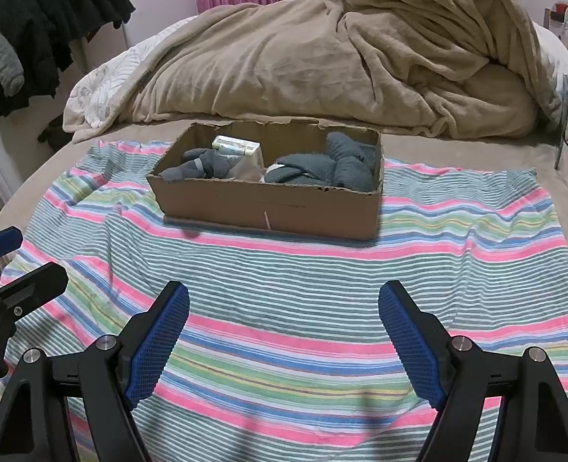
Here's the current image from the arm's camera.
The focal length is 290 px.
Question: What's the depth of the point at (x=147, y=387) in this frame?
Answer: 74 mm

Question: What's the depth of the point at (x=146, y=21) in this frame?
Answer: 1767 mm

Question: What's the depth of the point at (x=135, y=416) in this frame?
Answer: 204 mm

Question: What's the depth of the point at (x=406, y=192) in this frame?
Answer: 339 mm

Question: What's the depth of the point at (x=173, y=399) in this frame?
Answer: 220 mm

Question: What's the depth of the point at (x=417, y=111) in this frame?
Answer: 456 mm

